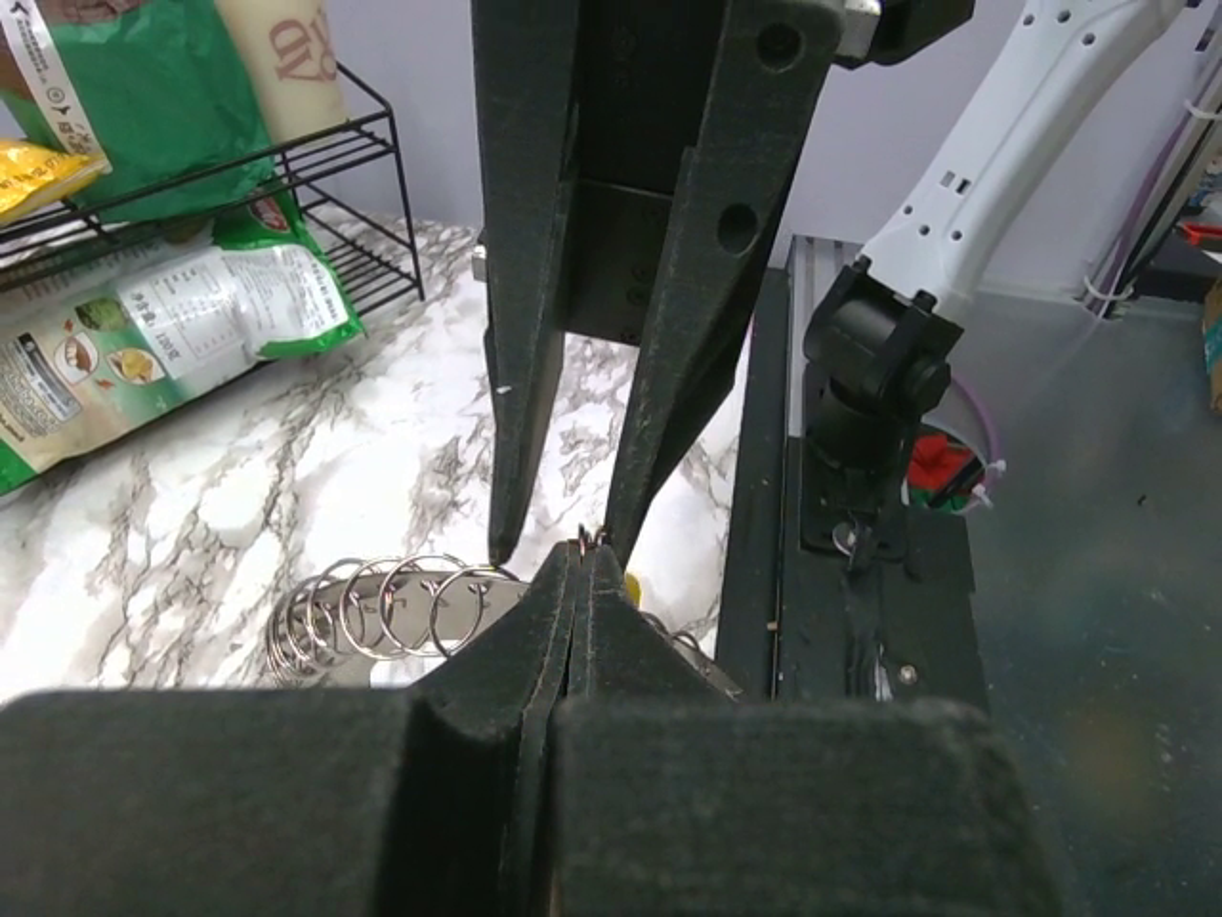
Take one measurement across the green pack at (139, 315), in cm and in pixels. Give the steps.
True span ≈ 10.5 cm
Edge pixels: (113, 255), (179, 405)
Span in pixels = √((179 − 113)² + (405 − 255)²) = 164 px
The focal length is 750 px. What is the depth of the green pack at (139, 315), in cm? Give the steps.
Depth = focal length × true span ÷ span in pixels = 750 × 10.5 ÷ 164 = 48.0 cm
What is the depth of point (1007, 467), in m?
0.566
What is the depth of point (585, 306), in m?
0.205
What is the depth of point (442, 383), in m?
0.600
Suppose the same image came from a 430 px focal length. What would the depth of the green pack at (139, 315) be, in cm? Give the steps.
Depth = focal length × true span ÷ span in pixels = 430 × 10.5 ÷ 164 = 27.5 cm
